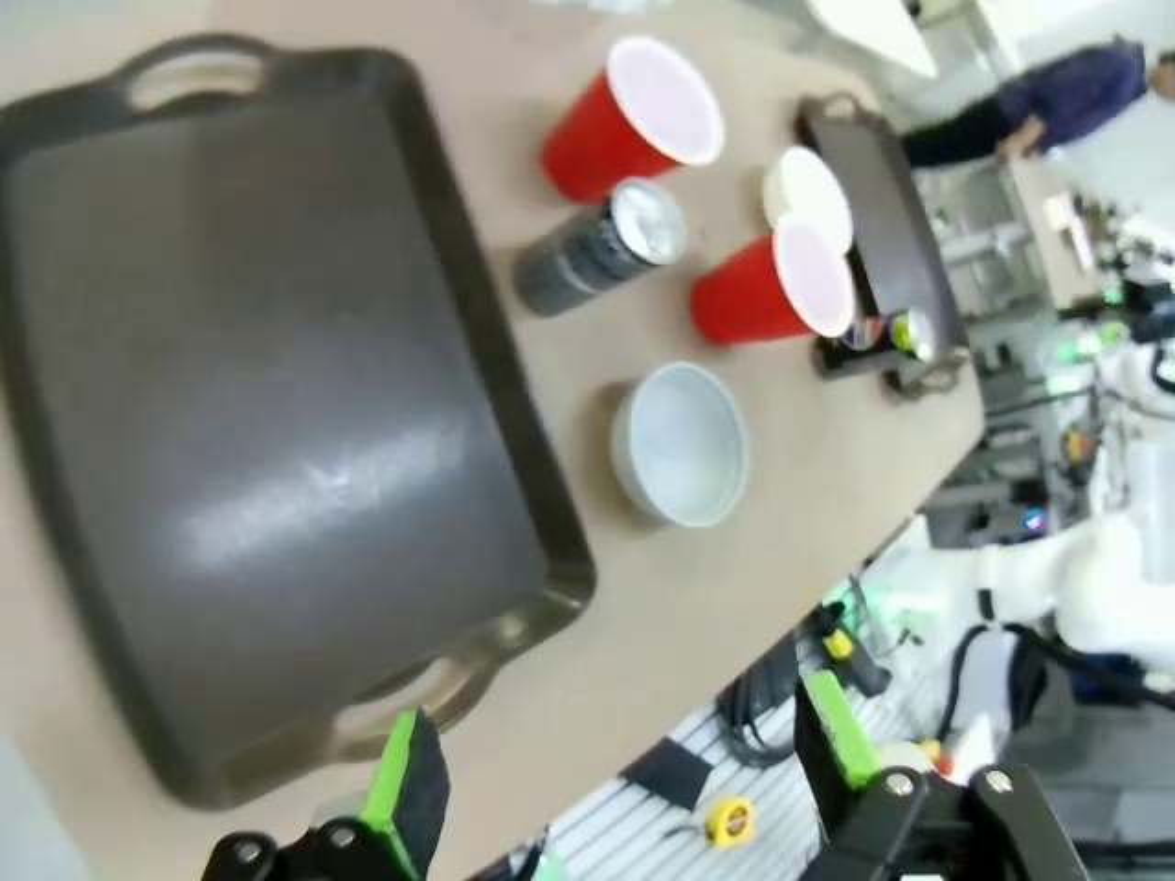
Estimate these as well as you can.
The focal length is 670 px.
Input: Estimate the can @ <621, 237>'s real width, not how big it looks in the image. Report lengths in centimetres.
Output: 5 cm.
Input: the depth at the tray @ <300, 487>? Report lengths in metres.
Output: 0.33 m.
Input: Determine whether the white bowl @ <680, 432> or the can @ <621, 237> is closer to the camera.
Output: The can.
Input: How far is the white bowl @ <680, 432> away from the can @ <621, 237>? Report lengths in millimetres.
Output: 188 mm.
